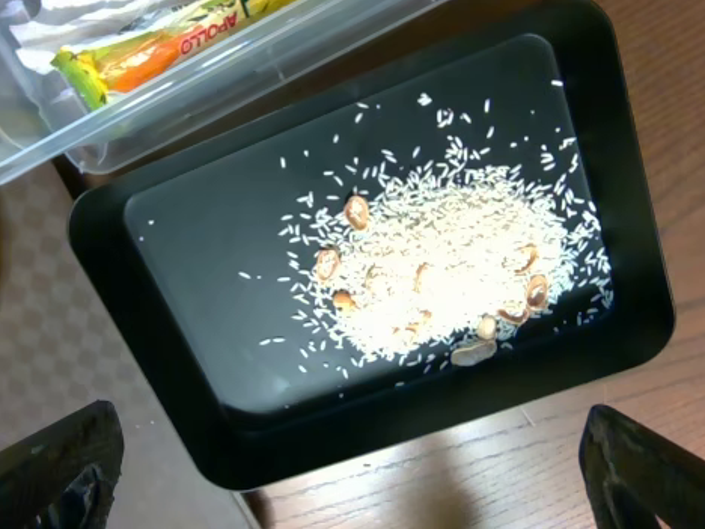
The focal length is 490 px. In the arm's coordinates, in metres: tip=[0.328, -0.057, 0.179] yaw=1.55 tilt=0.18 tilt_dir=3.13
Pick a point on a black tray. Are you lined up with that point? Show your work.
Black tray: pixel (173, 226)
Where the gripper would land: (347, 246)
Offset right in the picture ≈ -0.098 m
Offset up in the picture ≈ 0.010 m
Picture right, in the arm's axes = (cos(yaw), sin(yaw)) = (cos(1.55), sin(1.55)) = (0.021, 1.000)
Picture up, in the arm's axes = (-sin(yaw), cos(yaw)) = (-1.000, 0.021)
Move = offset right * picture right + offset up * picture up = -0.098 * (0.021, 1.000) + 0.010 * (-1.000, 0.021) = (-0.012, -0.098) m
New position = tip + move = (0.328, -0.057) + (-0.012, -0.098) = (0.316, -0.155) m
Distance to move = sqrt((-0.012)^2 + (-0.098)^2) = 0.099 m
Lined up (within 0.02 m)? 0.099 >= 0.02, so no
